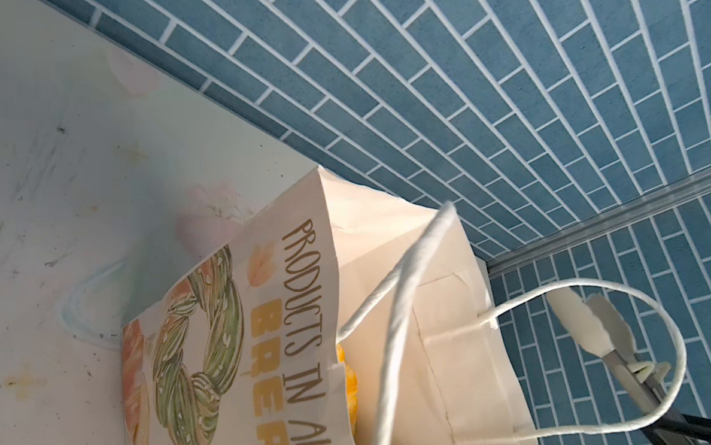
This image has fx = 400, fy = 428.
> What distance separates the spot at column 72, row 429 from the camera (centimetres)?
The camera is 29.4 centimetres from the spot at column 72, row 429.
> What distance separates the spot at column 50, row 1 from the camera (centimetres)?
Close to 44.7 centimetres.
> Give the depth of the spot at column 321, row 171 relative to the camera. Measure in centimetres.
Roughly 16.4 centimetres.
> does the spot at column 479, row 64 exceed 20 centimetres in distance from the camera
Yes.
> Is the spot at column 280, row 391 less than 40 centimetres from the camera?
Yes.
